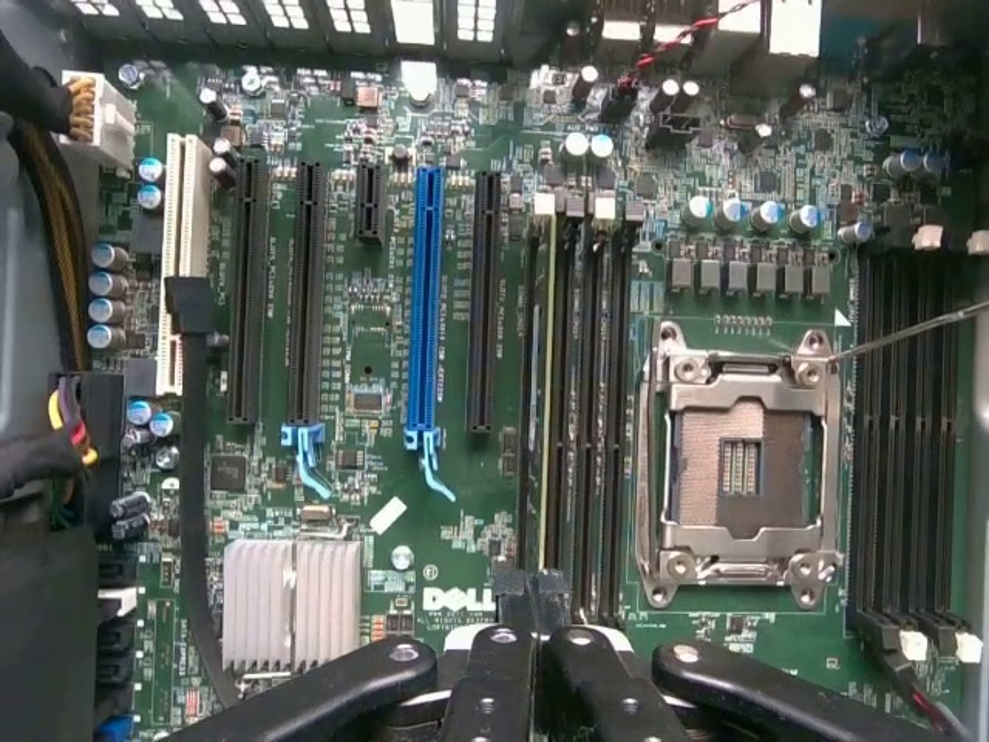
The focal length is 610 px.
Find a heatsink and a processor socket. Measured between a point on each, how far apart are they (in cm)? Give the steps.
Heatsink: at (289, 591), depth ≈ 20.5 cm
Processor socket: at (744, 436), depth ≈ 22.1 cm
Difference across the image ≈ 16.8 cm
Depth difference = 22.1 - 20.5 = 1.6 cm
Straight-line distance = sqrt(difference across the image^2 + depth difference^2) = sqrt(16.8^2 + 1.6^2) = 16.9 cm
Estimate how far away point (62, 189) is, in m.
0.189
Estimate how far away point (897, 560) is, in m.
0.225
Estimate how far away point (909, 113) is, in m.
0.230
